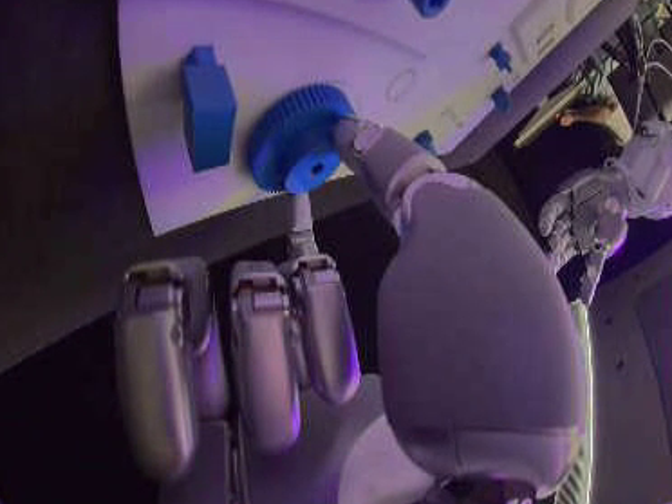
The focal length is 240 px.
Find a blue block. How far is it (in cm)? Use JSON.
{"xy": [208, 105], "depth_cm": 5.0}
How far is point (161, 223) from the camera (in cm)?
10.4
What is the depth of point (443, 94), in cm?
18.2
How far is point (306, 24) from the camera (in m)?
0.073
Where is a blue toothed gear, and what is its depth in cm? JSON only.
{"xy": [297, 138], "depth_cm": 10.5}
